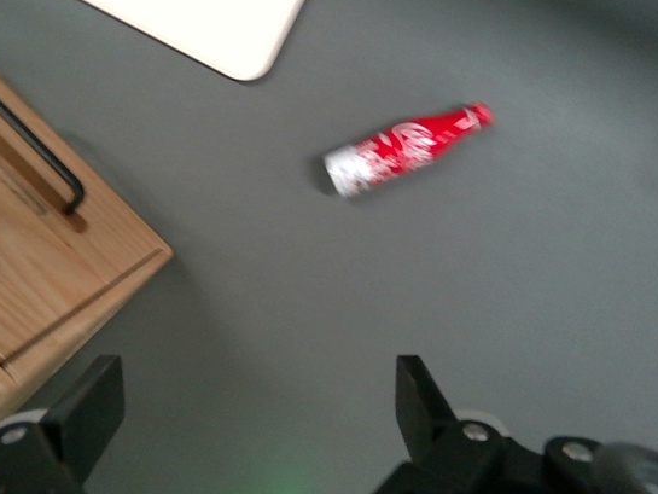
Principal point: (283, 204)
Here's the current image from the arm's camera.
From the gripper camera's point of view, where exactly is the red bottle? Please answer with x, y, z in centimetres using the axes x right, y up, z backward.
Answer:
[13.3, 6.2, -51.8]
